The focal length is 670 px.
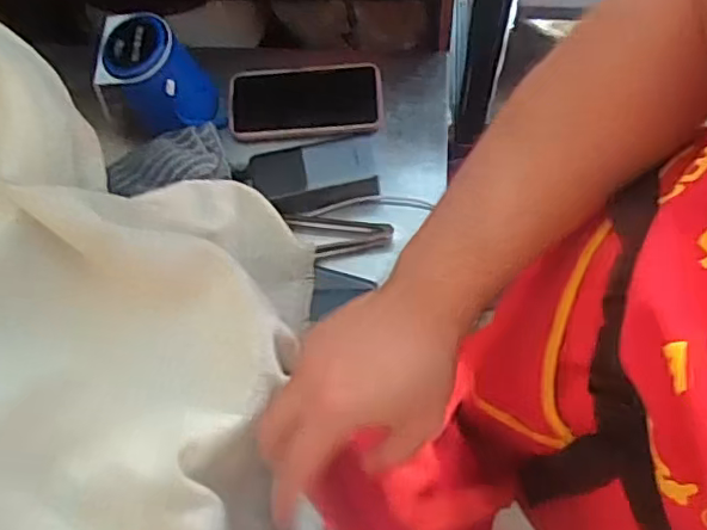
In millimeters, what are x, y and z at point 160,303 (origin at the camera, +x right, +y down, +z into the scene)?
(-159, 32, 566)

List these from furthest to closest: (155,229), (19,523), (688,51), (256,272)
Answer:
(256,272), (155,229), (19,523), (688,51)

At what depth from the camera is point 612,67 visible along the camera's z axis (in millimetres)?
368

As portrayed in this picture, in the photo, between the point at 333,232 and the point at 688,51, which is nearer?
the point at 688,51

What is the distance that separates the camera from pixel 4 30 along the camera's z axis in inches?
22.36

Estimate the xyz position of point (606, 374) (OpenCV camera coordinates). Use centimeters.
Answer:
(13.8, 6.0, 35.9)

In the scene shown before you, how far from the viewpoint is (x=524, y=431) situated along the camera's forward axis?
0.47 m

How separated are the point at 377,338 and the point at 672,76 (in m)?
0.22

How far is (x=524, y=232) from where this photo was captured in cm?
39.1

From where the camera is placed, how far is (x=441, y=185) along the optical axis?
72.6 centimetres

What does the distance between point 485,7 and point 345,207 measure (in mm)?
471

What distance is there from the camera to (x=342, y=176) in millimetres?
695

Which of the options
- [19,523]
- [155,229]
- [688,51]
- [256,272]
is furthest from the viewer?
[256,272]

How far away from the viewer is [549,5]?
3.121 feet

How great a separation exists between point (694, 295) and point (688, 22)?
0.16 metres

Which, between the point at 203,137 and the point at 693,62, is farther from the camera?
the point at 203,137

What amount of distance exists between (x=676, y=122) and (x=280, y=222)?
1.362 feet

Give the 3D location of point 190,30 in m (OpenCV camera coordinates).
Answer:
(-0.232, -0.335, 0.975)

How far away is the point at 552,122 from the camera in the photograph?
38.1 cm

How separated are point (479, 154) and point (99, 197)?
323 millimetres

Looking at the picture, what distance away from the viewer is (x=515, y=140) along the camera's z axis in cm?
38.9

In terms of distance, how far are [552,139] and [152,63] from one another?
44.6 centimetres

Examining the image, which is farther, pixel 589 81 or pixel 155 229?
pixel 155 229
